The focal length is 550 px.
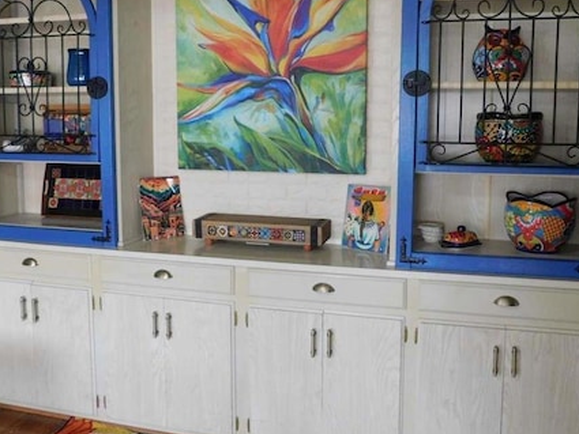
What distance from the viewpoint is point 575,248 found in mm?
2230

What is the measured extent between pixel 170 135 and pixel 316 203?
2.63 feet

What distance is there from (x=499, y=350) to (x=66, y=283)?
187 cm

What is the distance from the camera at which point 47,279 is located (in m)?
2.59

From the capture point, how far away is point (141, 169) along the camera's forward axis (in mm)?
2656

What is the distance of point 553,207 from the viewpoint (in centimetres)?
209

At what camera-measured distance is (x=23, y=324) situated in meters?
2.66

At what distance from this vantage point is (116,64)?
7.93 feet

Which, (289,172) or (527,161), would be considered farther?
(289,172)

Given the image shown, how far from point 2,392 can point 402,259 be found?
2.03 metres

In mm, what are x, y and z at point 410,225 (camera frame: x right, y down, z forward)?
(474, 30, 2155)

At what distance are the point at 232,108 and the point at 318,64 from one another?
1.50 feet

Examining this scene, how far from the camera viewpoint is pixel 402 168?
7.03ft

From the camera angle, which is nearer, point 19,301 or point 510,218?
point 510,218

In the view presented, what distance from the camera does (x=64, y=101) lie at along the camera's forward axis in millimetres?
2752

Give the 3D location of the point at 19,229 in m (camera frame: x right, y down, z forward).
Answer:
(-1.27, 0.05, 2.66)

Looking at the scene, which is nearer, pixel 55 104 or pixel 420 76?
pixel 420 76

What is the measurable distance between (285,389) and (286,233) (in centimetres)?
64

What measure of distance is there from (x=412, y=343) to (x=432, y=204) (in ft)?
2.04

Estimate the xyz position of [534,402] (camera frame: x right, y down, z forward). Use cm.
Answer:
(91, 69, 209)

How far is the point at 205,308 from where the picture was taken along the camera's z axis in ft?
7.80
